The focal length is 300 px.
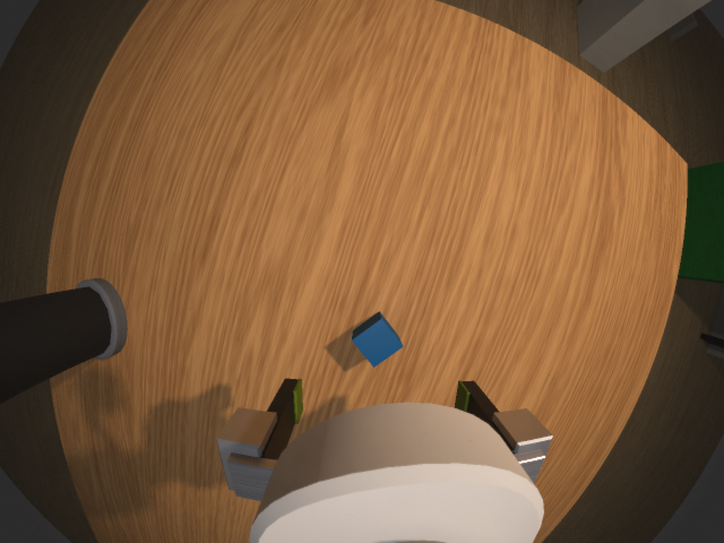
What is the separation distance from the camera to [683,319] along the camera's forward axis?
1.028m

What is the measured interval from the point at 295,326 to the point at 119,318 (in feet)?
0.639

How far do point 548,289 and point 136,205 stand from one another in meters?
0.413

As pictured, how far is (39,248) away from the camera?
1.003 m

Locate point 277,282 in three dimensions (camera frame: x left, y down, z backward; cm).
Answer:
(7.1, 0.9, -24.4)

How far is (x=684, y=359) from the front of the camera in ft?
3.438

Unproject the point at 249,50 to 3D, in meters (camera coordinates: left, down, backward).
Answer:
(0.113, -0.221, -0.227)

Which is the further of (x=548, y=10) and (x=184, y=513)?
(x=548, y=10)

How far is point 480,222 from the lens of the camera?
0.240 meters

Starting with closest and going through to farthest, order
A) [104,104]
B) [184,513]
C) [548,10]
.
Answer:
[104,104] < [184,513] < [548,10]

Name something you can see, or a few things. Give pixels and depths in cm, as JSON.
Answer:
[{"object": "cube", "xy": [376, 339], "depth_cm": 21.9}]

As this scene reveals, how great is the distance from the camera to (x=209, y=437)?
10.08 inches

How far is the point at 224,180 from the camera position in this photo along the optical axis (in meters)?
0.237

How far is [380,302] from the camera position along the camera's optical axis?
0.245m

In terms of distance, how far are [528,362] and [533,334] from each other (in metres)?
0.029

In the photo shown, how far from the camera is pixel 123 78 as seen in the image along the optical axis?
22.6 centimetres

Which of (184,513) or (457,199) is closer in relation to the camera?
(457,199)

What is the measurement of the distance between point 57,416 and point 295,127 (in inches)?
22.51
